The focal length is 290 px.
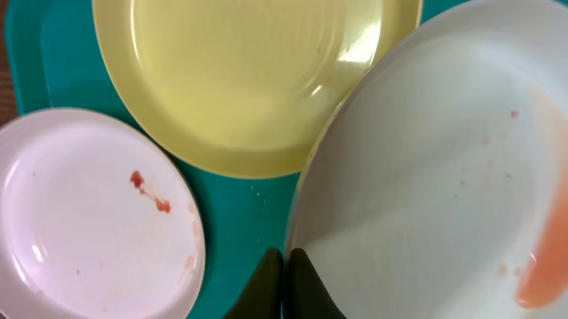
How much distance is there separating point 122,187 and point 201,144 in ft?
0.254

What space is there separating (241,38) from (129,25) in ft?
0.252

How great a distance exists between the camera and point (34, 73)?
0.223m

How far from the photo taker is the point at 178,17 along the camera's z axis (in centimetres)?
19.0

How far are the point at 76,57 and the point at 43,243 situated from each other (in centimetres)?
14.7

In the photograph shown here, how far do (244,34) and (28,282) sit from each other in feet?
0.844

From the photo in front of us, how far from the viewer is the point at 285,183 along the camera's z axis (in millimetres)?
198

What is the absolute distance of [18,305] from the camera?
0.744ft

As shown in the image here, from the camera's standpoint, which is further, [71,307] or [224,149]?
[71,307]

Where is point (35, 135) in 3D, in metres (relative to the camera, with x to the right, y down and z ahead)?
(-0.184, -0.019, 0.210)

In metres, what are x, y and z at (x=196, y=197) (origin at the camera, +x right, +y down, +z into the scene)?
(-0.066, 0.027, 0.213)

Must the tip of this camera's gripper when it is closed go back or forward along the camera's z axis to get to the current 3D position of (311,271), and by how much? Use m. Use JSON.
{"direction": "back", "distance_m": 0.020}

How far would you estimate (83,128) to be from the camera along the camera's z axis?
8.30 inches

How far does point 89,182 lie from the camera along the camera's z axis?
22.3cm

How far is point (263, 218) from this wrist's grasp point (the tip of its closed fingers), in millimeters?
111

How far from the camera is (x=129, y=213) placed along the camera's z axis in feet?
0.728

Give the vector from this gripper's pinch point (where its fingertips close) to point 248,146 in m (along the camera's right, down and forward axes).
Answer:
(-0.024, -0.043, 0.100)

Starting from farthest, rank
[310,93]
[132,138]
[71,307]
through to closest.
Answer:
[71,307]
[132,138]
[310,93]

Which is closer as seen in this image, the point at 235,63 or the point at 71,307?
the point at 235,63

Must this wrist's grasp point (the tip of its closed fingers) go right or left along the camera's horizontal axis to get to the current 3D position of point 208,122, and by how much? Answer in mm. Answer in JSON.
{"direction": "left", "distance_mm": 52}

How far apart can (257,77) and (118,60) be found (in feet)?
0.304

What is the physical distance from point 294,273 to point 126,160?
0.187 m

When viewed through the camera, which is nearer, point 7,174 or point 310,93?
point 310,93

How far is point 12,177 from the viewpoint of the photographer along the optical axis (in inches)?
8.56

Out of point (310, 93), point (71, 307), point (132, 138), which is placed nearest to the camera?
point (310, 93)

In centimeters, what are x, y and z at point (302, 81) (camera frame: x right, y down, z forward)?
(1.0, -4.9, 18.1)

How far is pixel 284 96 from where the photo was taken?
0.186 metres
